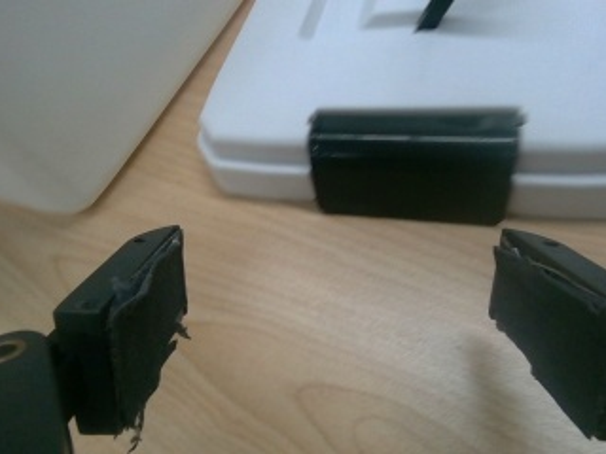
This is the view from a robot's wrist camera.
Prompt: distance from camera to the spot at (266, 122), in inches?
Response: 6.2 in

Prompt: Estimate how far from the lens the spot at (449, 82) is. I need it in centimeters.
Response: 14.6 cm

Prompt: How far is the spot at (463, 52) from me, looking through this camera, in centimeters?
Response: 15.2 cm

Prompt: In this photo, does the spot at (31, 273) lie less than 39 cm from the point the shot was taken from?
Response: yep

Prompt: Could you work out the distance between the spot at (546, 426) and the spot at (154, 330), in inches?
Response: 4.1 in

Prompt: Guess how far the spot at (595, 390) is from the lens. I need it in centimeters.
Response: 6.5 cm

